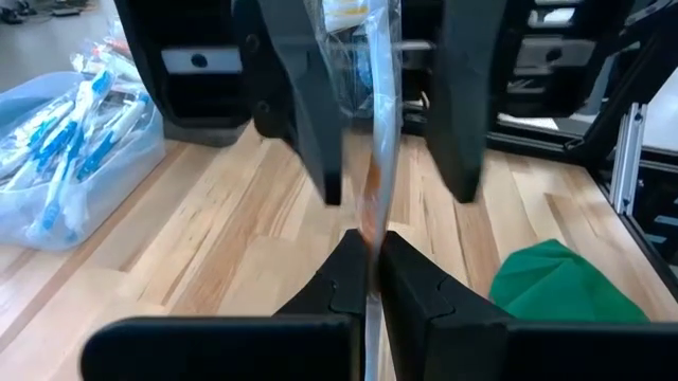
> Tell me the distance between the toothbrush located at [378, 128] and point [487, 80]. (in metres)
0.033
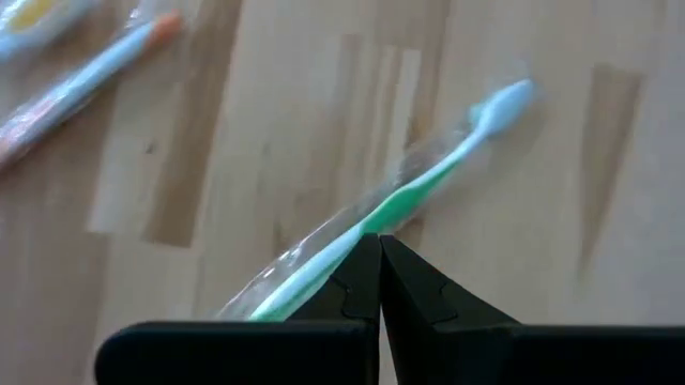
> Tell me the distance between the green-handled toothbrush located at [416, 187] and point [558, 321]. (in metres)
0.103
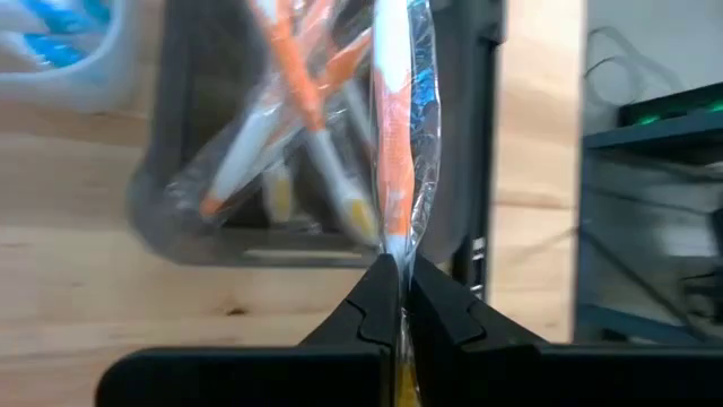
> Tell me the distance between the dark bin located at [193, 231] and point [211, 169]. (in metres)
0.036
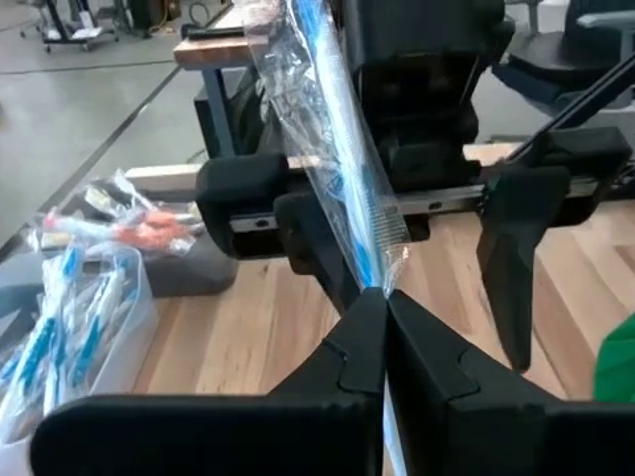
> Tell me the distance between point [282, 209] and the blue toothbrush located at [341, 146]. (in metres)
0.062
